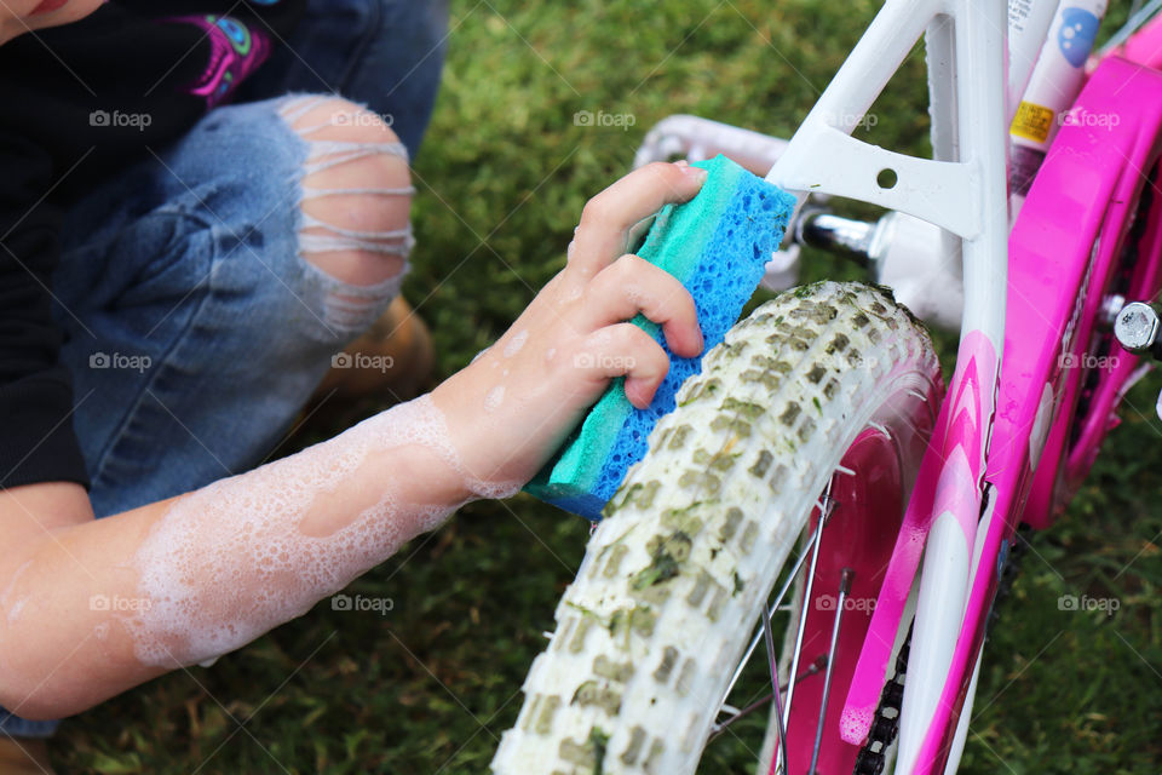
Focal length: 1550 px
Length of the wet sponge near 718,291? Say it as you would aloud. fourteen centimetres
I want to know how far the wet sponge near 718,291 is from the camera. Say it as you would aloud. fifty-seven centimetres
